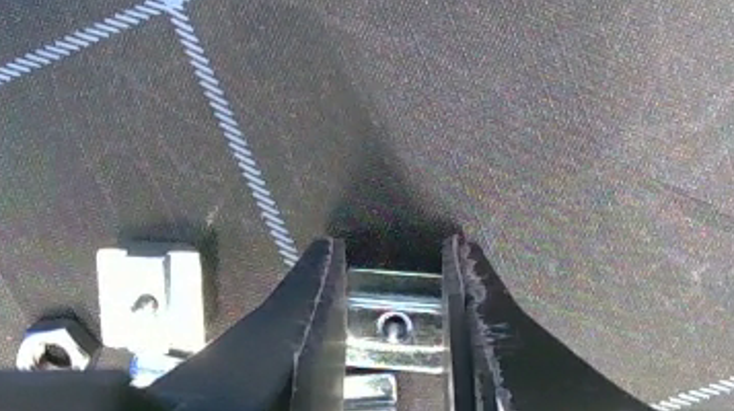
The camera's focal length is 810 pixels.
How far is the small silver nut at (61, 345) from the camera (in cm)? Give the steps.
Actual size ≈ 1.5 cm
Opposite edges: (19, 345), (99, 345)
Apparent size = 99 - 19 = 80 px
Depth = focal length · actual size / apparent size = 810 · 1.5 / 80 = 15.2 cm
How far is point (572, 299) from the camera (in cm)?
15.4
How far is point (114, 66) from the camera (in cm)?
14.6
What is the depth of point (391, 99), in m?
0.15
